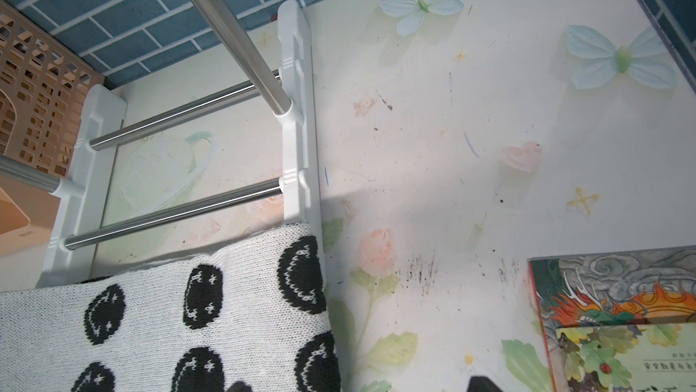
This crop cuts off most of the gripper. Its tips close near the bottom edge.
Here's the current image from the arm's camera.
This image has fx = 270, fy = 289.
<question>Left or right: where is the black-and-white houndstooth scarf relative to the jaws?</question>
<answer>left</answer>
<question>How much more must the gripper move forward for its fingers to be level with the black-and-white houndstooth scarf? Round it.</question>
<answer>about 14 cm</answer>
